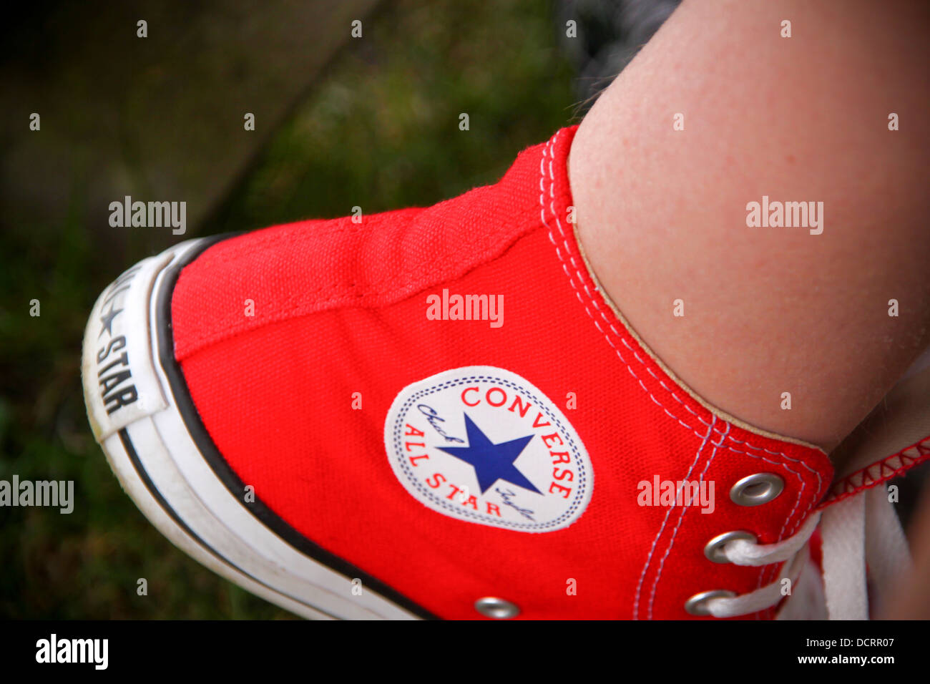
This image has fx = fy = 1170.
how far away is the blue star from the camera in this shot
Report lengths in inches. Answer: ~10.8 inches.
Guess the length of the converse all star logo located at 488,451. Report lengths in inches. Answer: ~2.0 inches.
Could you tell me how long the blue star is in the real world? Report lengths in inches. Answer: ~1.1 inches.
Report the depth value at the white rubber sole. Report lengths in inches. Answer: ~11.5 inches.
